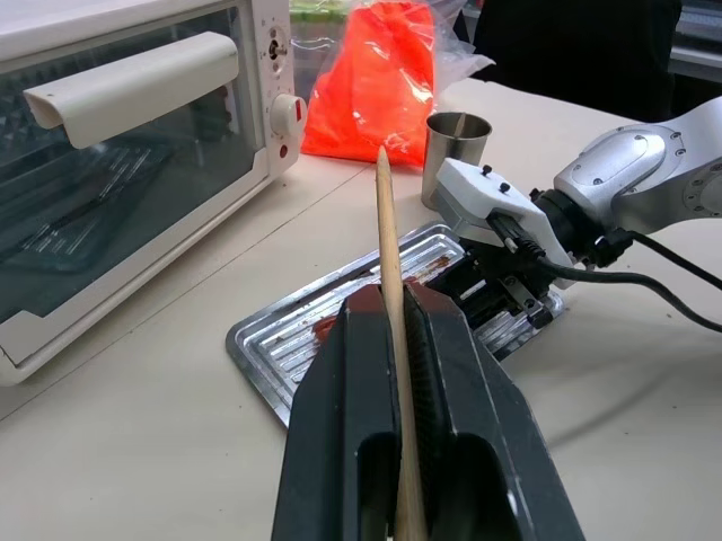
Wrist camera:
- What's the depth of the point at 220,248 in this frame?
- 39.5 centimeters
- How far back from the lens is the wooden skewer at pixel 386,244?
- 11.6 centimeters
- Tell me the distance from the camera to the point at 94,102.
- 20.8 centimeters
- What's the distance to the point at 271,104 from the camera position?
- 39.1 centimeters
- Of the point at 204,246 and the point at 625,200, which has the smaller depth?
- the point at 625,200
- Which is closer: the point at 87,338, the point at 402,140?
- the point at 87,338
